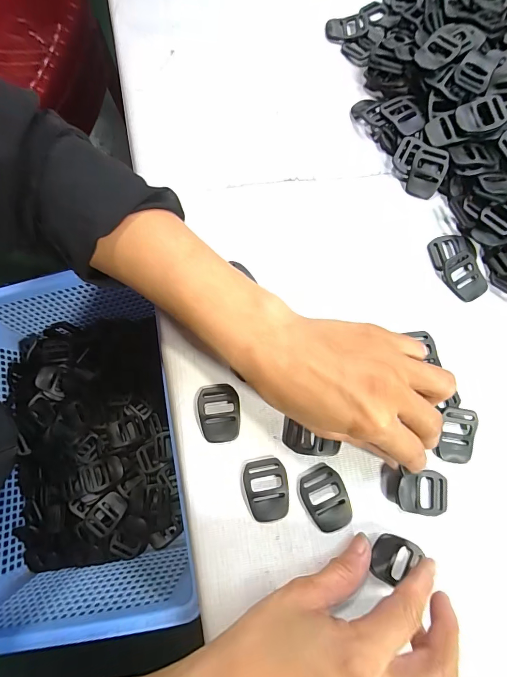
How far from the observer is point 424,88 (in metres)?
0.302

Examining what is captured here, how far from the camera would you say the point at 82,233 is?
0.641ft

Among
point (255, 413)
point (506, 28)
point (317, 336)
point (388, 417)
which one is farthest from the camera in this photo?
point (506, 28)

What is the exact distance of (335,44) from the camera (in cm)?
33.2

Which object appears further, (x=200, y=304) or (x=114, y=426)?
(x=114, y=426)

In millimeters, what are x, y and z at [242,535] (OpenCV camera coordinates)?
(-8, 131, 227)

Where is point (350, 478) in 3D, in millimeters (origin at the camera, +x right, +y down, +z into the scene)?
(67, 97, 237)

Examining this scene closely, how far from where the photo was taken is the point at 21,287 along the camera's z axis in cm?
33.8

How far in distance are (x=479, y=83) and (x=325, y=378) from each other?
0.308 meters

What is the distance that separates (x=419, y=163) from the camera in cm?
29.1

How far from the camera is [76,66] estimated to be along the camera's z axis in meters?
0.848

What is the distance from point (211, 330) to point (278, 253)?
17.7cm

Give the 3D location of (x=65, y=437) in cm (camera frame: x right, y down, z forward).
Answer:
(-19.5, 10.2, 35.3)

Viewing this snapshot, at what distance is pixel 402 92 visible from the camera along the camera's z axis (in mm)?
306

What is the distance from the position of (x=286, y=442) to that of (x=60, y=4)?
0.975 m

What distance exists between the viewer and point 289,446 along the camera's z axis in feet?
0.788

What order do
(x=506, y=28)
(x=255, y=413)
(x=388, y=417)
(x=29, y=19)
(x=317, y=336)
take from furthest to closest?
(x=29, y=19) → (x=506, y=28) → (x=255, y=413) → (x=317, y=336) → (x=388, y=417)

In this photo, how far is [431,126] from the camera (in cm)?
29.8

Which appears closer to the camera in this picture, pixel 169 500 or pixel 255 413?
pixel 255 413

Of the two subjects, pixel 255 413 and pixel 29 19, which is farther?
pixel 29 19

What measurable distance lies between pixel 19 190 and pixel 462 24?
0.395 metres

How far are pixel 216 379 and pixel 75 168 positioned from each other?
158 mm

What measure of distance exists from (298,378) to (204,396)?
0.288ft
